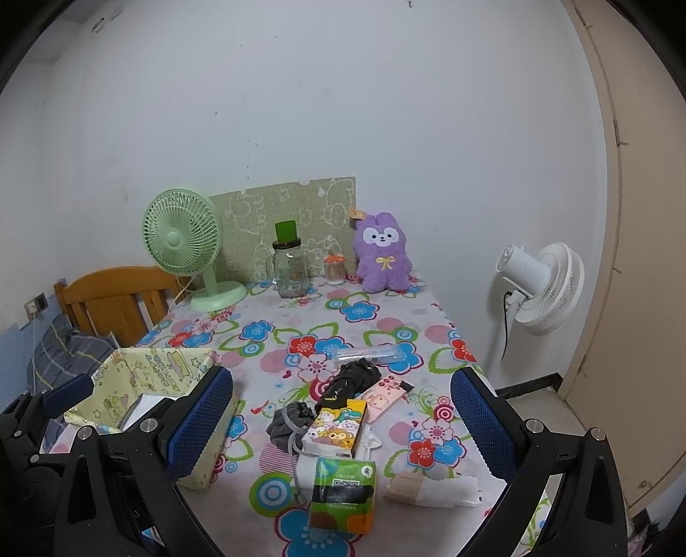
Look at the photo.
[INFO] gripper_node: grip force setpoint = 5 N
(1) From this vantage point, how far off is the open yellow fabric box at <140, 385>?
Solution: 32.3 cm from the camera.
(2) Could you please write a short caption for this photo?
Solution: A gripper faces a table with a floral cloth, a green fan, a purple plush toy and assorted small items.
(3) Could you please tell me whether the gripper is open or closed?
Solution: It is open.
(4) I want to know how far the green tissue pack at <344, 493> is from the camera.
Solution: It's roughly 18.3 cm from the lens.
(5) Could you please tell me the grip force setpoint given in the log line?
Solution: The grip force setpoint is 5 N.
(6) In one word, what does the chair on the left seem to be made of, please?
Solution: Wood
